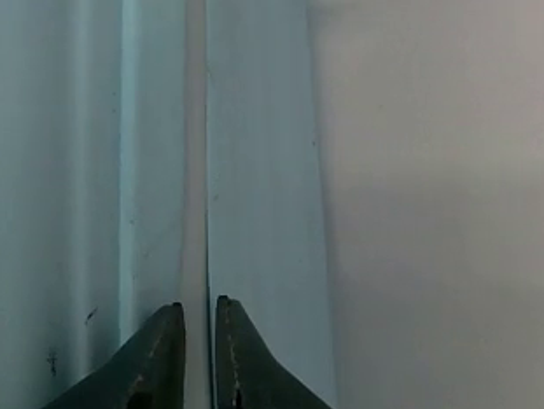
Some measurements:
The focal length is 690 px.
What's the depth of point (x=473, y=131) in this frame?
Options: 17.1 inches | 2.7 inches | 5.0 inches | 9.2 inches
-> 9.2 inches
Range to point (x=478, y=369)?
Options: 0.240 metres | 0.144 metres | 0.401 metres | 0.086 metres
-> 0.240 metres
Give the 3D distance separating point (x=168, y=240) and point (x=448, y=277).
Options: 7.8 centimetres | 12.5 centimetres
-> 12.5 centimetres
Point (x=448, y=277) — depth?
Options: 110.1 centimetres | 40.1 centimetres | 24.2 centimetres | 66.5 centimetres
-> 24.2 centimetres
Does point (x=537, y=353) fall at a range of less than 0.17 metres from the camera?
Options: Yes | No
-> No
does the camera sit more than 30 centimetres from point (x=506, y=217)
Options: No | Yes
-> No
